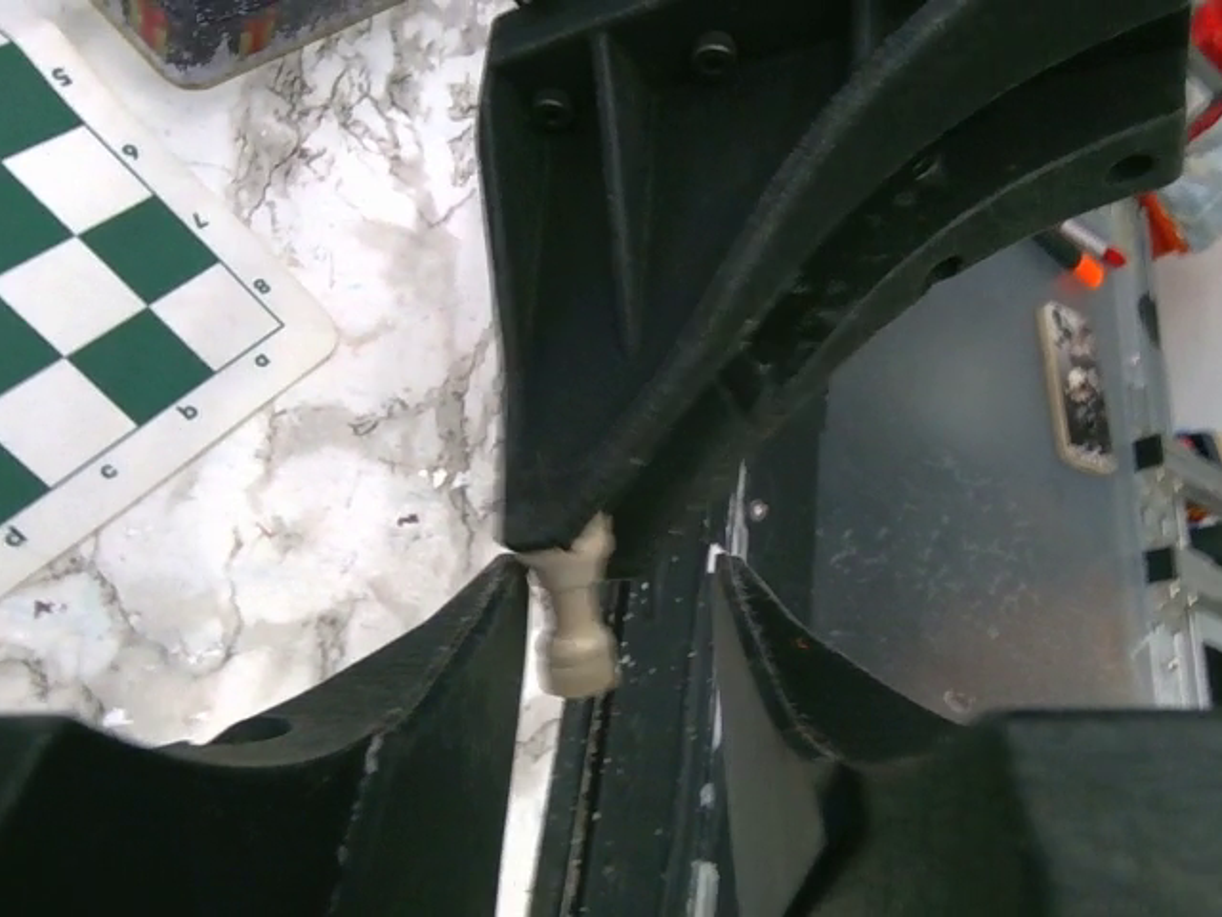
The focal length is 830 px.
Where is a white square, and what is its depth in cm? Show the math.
Position in the image: (54, 419)
Edges: (26, 382), (83, 461)
Size in pixels = √((83 - 26)² + (461 - 382)²) = 97 px
Real size ≈ 3.5 cm
Depth = focal length · real size / size in pixels = 830 · 3.5 / 97 = 29.9 cm
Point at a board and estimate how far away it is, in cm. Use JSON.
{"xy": [83, 323], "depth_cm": 32.2}
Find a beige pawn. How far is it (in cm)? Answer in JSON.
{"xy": [577, 644], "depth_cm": 14.2}
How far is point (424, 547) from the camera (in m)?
0.376
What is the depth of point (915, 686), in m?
0.526
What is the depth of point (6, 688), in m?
0.280
